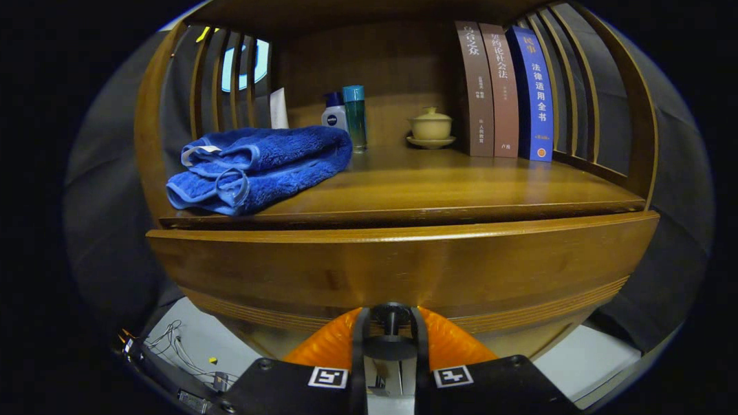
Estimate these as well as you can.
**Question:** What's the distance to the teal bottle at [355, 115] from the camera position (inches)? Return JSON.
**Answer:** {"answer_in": 14.2}

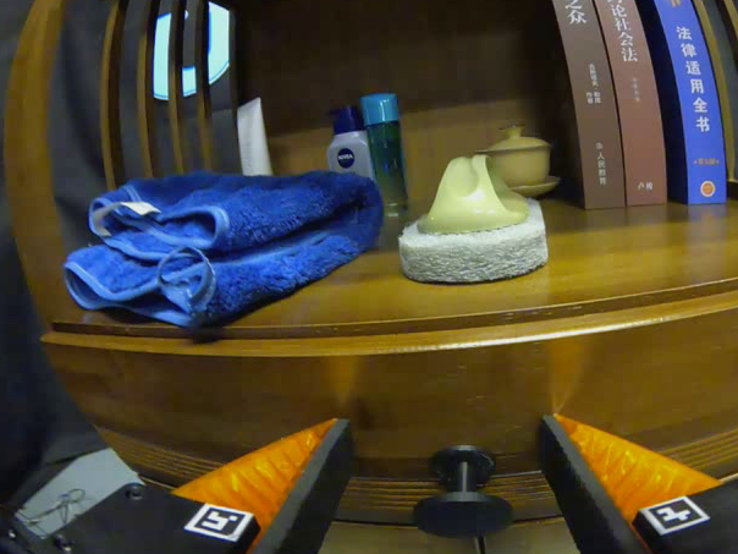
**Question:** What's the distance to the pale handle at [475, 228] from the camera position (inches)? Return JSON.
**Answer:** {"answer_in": 7.0}

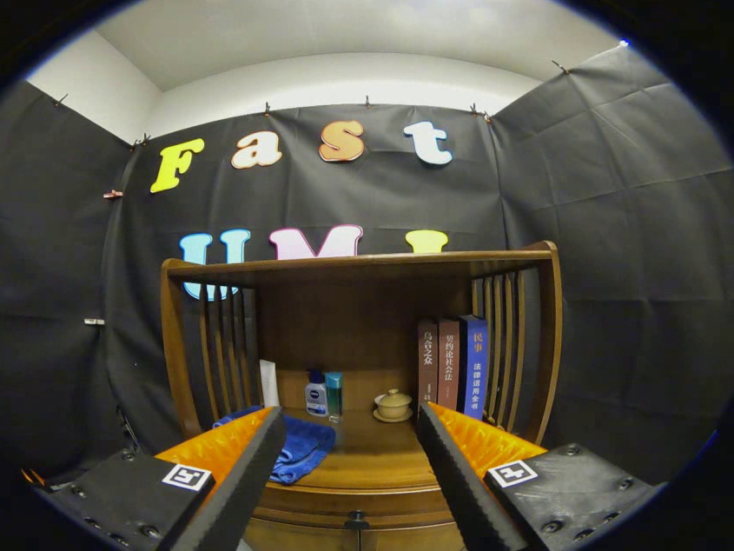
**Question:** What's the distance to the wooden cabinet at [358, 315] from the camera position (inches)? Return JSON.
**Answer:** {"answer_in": 26.3}

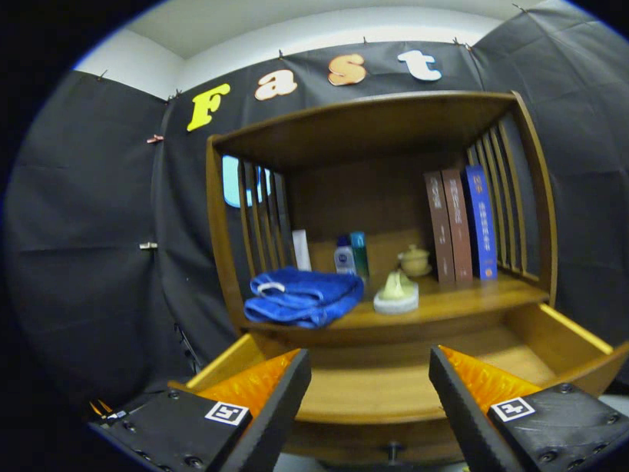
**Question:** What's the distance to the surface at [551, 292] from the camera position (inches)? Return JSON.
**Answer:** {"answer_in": 9.6}

